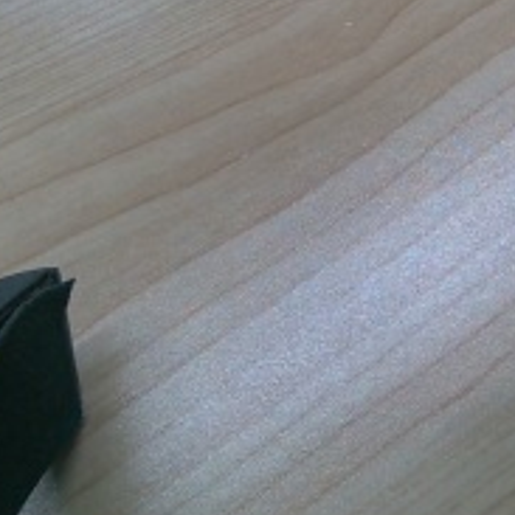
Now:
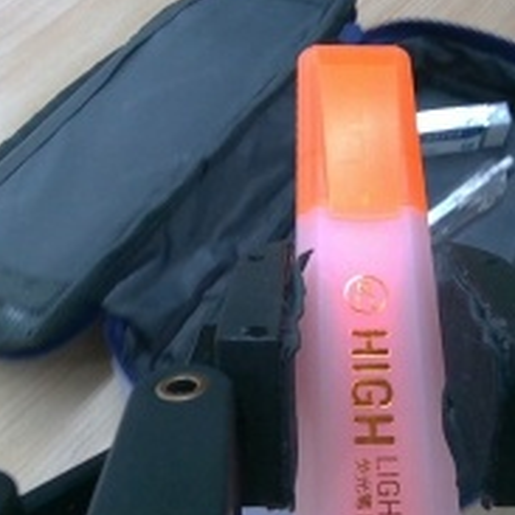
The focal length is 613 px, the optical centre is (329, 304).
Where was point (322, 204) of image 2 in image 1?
moved
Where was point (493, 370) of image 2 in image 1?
on the gripper
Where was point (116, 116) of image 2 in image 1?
out of view
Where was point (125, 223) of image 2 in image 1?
out of view
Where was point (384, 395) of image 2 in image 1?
out of view
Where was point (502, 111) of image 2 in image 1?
out of view
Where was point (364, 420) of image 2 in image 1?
out of view
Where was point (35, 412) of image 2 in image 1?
out of view
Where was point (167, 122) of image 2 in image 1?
out of view
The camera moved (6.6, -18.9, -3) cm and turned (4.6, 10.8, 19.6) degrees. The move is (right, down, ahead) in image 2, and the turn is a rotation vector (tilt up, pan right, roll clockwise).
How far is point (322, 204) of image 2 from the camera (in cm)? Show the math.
Match in image 1: it moved, so can't triangulate
Estimated depth ≈ 10.6 cm
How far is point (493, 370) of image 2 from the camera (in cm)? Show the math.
Match in image 1: it moves with the camera, so can't triangulate
Estimated depth ≈ 8.0 cm
